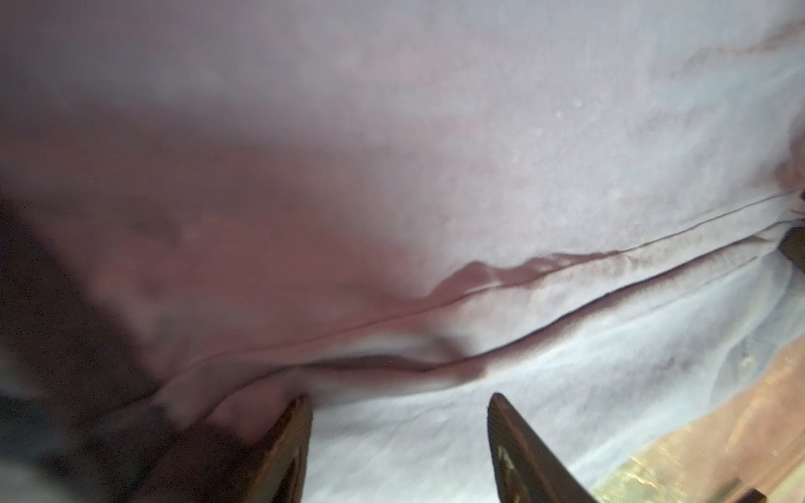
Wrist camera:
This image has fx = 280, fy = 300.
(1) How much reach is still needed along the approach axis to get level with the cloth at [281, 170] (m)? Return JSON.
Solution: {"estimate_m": 0.020}
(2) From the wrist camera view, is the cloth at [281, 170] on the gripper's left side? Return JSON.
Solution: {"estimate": true}
